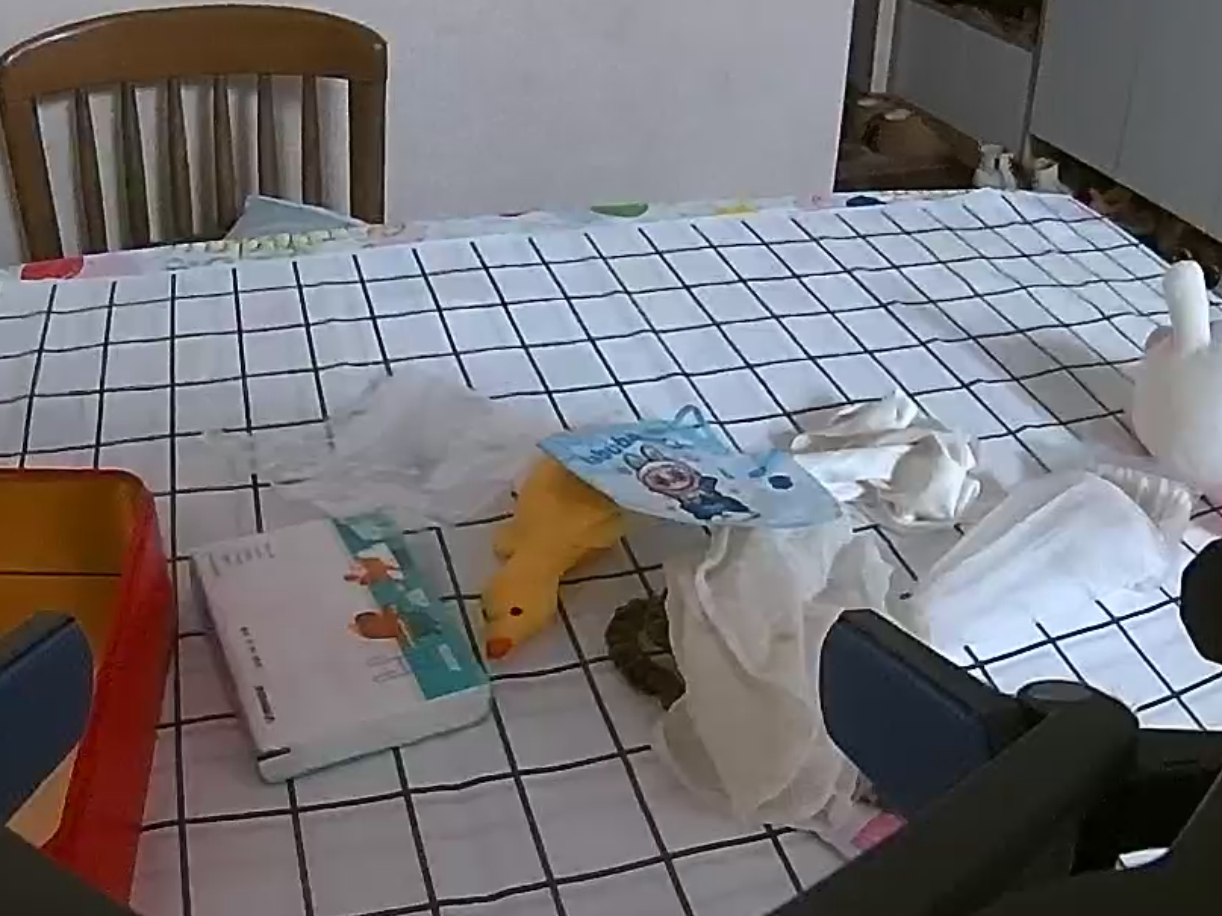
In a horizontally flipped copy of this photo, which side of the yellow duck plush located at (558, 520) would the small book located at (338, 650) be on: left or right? Right
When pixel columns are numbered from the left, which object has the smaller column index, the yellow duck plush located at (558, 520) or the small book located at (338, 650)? The small book
